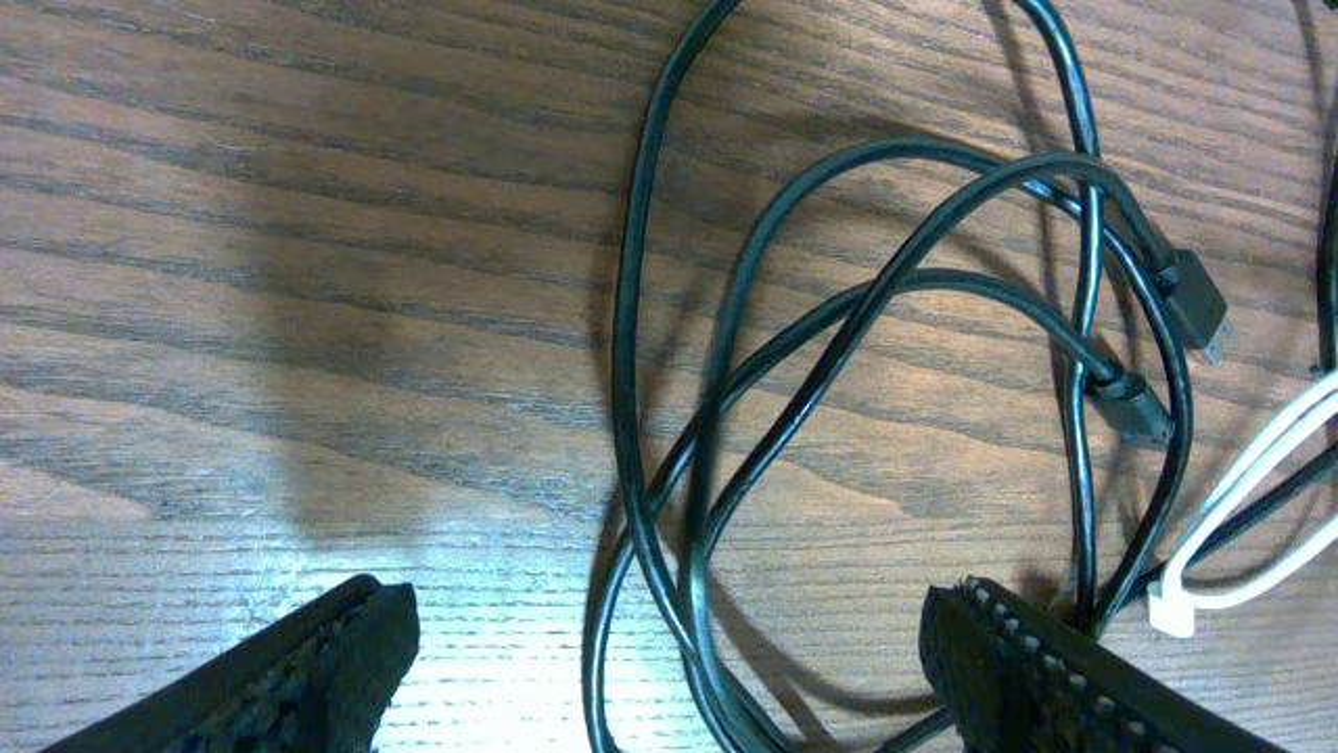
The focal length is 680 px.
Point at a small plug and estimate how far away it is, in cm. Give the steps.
Location: (1125, 400)
Edge pixels: (1112, 425), (1152, 392)
Size in the image = √((1152 − 1112)² + (425 − 392)²) = 52 px
Real size ≈ 1.3 cm
Depth = focal length × real size ÷ size in the image = 680 × 1.3 ÷ 52 = 17.0 cm
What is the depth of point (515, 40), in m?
0.13
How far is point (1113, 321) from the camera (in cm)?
18.1
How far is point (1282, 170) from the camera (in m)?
0.19
